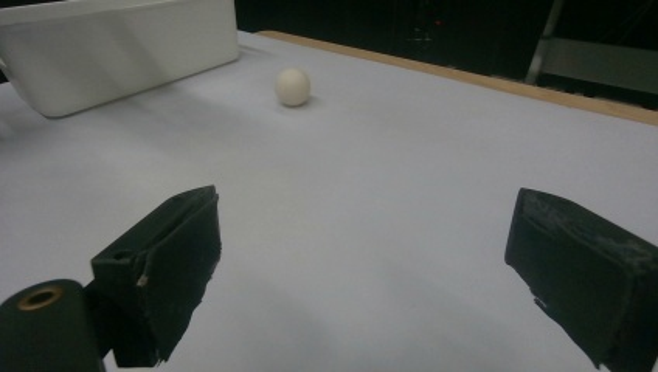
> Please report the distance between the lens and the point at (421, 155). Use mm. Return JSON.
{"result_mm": 296}
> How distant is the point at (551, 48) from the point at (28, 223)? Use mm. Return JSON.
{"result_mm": 1812}
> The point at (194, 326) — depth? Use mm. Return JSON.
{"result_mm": 174}
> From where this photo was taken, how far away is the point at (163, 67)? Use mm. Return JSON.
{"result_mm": 422}
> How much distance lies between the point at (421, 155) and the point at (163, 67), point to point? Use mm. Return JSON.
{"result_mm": 338}
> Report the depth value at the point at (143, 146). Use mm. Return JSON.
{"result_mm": 318}
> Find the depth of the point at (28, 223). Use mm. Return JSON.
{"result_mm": 238}
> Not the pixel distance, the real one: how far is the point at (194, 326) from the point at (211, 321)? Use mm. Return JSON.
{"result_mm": 9}
